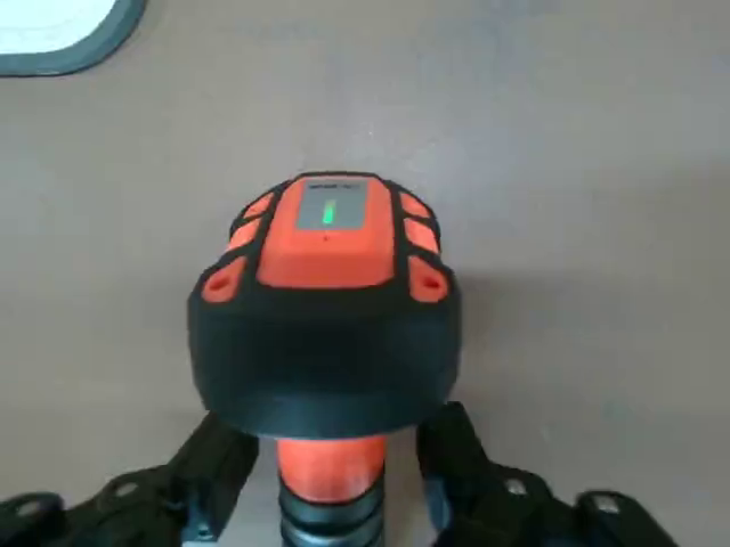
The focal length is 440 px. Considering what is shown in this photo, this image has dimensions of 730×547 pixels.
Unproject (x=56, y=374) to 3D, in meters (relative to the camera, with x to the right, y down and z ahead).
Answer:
(-0.138, 0.043, 0.193)

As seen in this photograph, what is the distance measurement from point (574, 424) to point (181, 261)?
0.589ft

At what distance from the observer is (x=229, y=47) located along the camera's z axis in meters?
0.18

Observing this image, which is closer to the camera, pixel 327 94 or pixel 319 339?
pixel 319 339

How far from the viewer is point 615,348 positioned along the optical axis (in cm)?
18.2

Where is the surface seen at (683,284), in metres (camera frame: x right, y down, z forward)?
(0.128, 0.002, 0.178)

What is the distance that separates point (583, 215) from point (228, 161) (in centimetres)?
14.6

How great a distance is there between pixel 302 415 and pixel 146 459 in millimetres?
158

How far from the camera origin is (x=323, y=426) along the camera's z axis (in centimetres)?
7.8

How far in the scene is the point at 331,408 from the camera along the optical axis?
77mm

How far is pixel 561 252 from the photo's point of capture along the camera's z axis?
17.9 cm

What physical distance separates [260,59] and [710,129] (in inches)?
7.11

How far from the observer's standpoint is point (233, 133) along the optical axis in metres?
0.18

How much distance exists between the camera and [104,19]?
0.578 ft

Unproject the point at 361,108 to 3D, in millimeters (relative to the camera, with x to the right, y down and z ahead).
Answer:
(-3, -68, 177)

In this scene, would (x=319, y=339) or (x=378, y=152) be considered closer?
(x=319, y=339)

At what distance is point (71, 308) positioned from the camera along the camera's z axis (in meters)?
0.19

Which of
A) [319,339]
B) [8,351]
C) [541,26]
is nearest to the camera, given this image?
[319,339]

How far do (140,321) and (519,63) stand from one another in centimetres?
19.0

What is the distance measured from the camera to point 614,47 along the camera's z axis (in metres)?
0.17

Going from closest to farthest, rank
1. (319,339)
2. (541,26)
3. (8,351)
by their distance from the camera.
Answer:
(319,339) < (541,26) < (8,351)

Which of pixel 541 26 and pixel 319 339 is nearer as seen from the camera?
pixel 319 339

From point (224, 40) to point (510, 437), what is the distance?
0.20 metres
